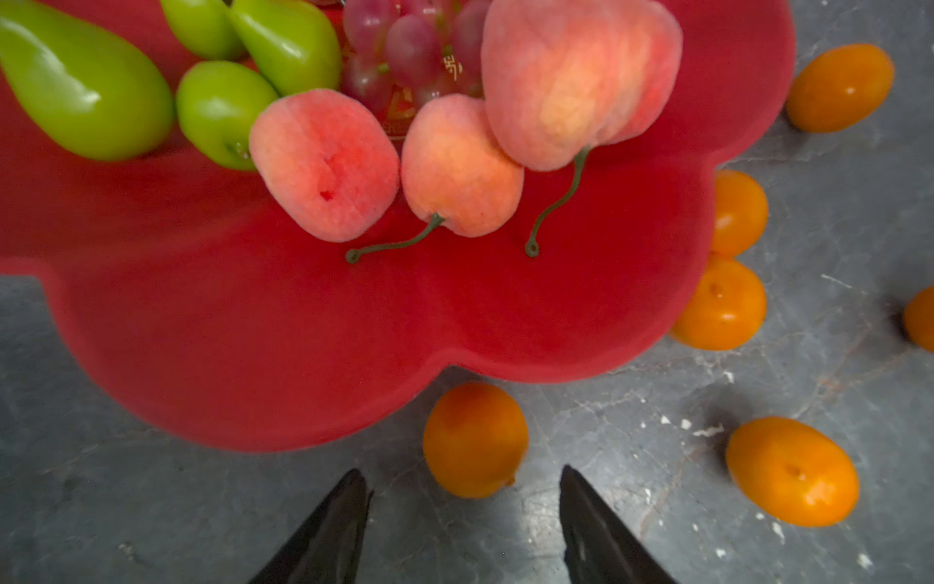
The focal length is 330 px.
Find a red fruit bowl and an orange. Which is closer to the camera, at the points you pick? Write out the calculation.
Red fruit bowl: at (260, 345), depth ≈ 8.1 cm
Orange: at (793, 471), depth ≈ 10.5 cm
Comparison: 8.1 < 10.5
Closer: red fruit bowl
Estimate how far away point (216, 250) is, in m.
0.098
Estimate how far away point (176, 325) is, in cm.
7.7
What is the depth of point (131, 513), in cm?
10.5
